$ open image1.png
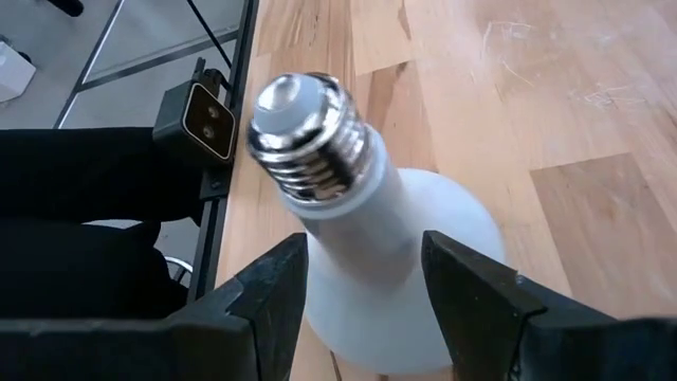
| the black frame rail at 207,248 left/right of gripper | Left |
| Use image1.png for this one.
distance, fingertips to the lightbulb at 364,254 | 0.4cm |
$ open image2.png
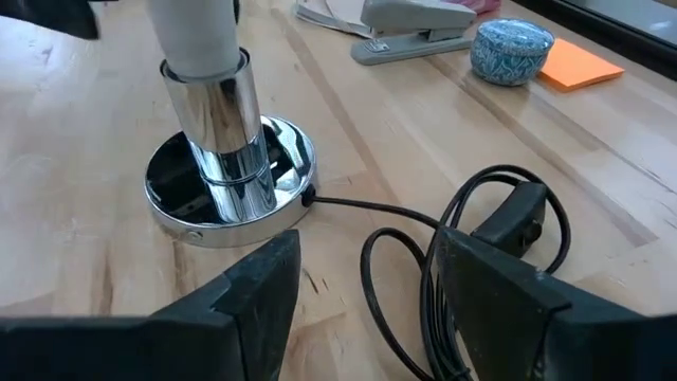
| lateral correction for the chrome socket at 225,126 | Left |
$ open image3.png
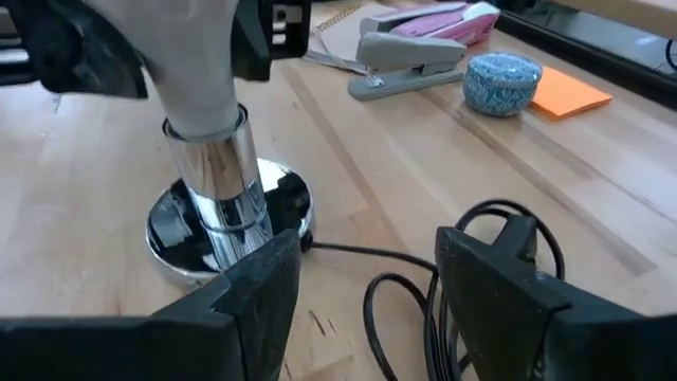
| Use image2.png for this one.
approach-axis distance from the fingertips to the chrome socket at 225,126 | 6.7cm |
